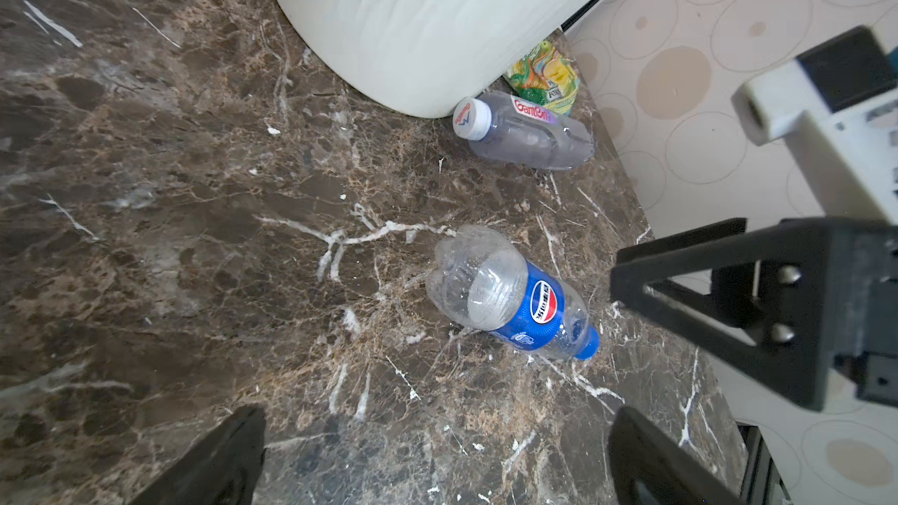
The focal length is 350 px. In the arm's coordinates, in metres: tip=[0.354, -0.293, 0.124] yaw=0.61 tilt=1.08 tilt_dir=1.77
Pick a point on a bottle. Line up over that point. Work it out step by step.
Bottle: pixel (489, 289)
Spot straight below the gripper: (300, 428)
Error right in the image: about 0.079 m
Error up in the image: about 0.066 m
Image right, in the arm's axes = (cos(yaw), sin(yaw)) = (cos(0.61), sin(0.61)) = (0.820, 0.573)
Image up, in the arm's axes = (-sin(yaw), cos(yaw)) = (-0.573, 0.820)
Move = error right * image right + error up * image up = 0.079 * (0.820, 0.573) + 0.066 * (-0.573, 0.820) = (0.027, 0.099) m
New position = tip + move = (0.354, -0.293) + (0.027, 0.099) = (0.381, -0.194) m
Distance to move = sqrt(0.027^2 + 0.099^2) = 0.103 m
Lined up before the move (within 0.02 m)? 0.103 >= 0.02, so no
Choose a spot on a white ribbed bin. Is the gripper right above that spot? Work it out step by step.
White ribbed bin: pixel (421, 4)
Spot straight below the gripper: (300, 428)
Error right in the image: about 0.006 m
Error up in the image: about 0.209 m
Image right, in the arm's axes = (cos(yaw), sin(yaw)) = (cos(0.61), sin(0.61)) = (0.820, 0.573)
Image up, in the arm's axes = (-sin(yaw), cos(yaw)) = (-0.573, 0.820)
Move = error right * image right + error up * image up = 0.006 * (0.820, 0.573) + 0.209 * (-0.573, 0.820) = (-0.115, 0.175) m
New position = tip + move = (0.354, -0.293) + (-0.115, 0.175) = (0.239, -0.118) m
Distance to move = sqrt((-0.115)^2 + 0.175^2) = 0.209 m
Lined up (within 0.02 m)? 0.209 >= 0.02, so no
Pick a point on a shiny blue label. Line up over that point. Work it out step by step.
Shiny blue label: pixel (534, 326)
Spot straight below the gripper: (300, 428)
Error right in the image: about 0.117 m
Error up in the image: about 0.051 m
Image right, in the arm's axes = (cos(yaw), sin(yaw)) = (cos(0.61), sin(0.61)) = (0.820, 0.573)
Image up, in the arm's axes = (-sin(yaw), cos(yaw)) = (-0.573, 0.820)
Move = error right * image right + error up * image up = 0.117 * (0.820, 0.573) + 0.051 * (-0.573, 0.820) = (0.067, 0.109) m
New position = tip + move = (0.354, -0.293) + (0.067, 0.109) = (0.421, -0.184) m
Distance to move = sqrt(0.067^2 + 0.109^2) = 0.128 m
Lined up before the move (within 0.02 m)? 0.128 >= 0.02, so no
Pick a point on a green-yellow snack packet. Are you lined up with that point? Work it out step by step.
Green-yellow snack packet: pixel (541, 77)
Spot straight below the gripper: (300, 428)
Error right in the image: about 0.219 m
Error up in the image: about 0.351 m
Image right, in the arm's axes = (cos(yaw), sin(yaw)) = (cos(0.61), sin(0.61)) = (0.820, 0.573)
Image up, in the arm's axes = (-sin(yaw), cos(yaw)) = (-0.573, 0.820)
Move = error right * image right + error up * image up = 0.219 * (0.820, 0.573) + 0.351 * (-0.573, 0.820) = (-0.022, 0.413) m
New position = tip + move = (0.354, -0.293) + (-0.022, 0.413) = (0.332, 0.120) m
Distance to move = sqrt((-0.022)^2 + 0.413^2) = 0.414 m
Lined up (within 0.02 m)? 0.414 >= 0.02, so no
